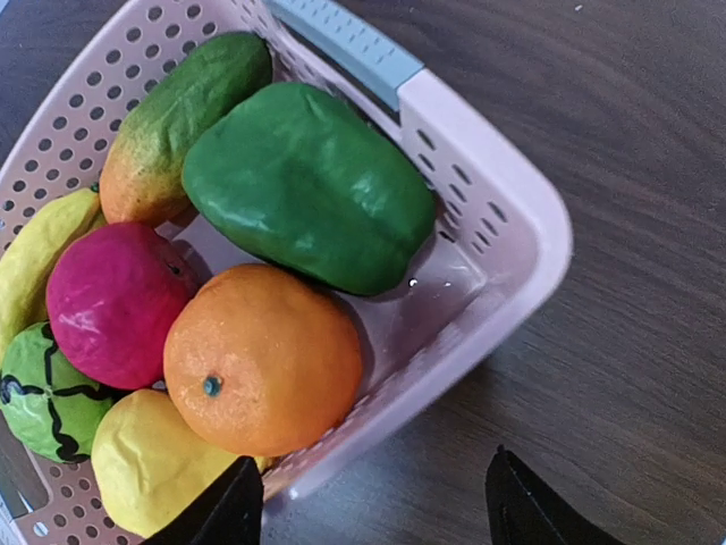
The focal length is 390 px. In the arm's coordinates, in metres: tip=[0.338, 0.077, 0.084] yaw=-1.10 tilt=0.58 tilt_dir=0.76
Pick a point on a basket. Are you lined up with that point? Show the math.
Basket: at (432, 320)
Going straight down, the gripper lands at: (405, 414)
Error right in the picture ≈ 0.013 m
Error up in the picture ≈ 0.043 m
Picture right, in the arm's axes = (cos(yaw), sin(yaw)) = (cos(-1.10), sin(-1.10)) = (0.454, -0.891)
Picture up, in the arm's axes = (-sin(yaw), cos(yaw)) = (0.891, 0.454)
Move = error right × picture right + error up × picture up = 0.013 × (0.454, -0.891) + 0.043 × (0.891, 0.454) = (0.044, 0.008) m
Target = tip + move = (0.338, 0.077) + (0.044, 0.008) = (0.382, 0.085) m
Length of the move = √(0.044² + 0.008²) = 0.045 m
Lined up (within 0.02 m)? 0.045 ≥ 0.02, so no
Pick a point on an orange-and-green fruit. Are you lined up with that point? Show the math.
Orange-and-green fruit: at (263, 363)
Going straight down, the gripper lands at: (405, 414)
Error right in the picture ≈ -0.034 m
Error up in the picture ≈ 0.030 m
Picture right, in the arm's axes = (cos(yaw), sin(yaw)) = (cos(-1.10), sin(-1.10)) = (0.454, -0.891)
Picture up, in the arm's axes = (-sin(yaw), cos(yaw)) = (0.891, 0.454)
Move = error right × picture right + error up × picture up = -0.034 × (0.454, -0.891) + 0.030 × (0.891, 0.454) = (0.011, 0.044) m
Target = tip + move = (0.338, 0.077) + (0.011, 0.044) = (0.349, 0.121) m
Length of the move = √(0.011² + 0.044²) = 0.045 m
Lined up (within 0.02 m)? 0.045 ≥ 0.02, so no
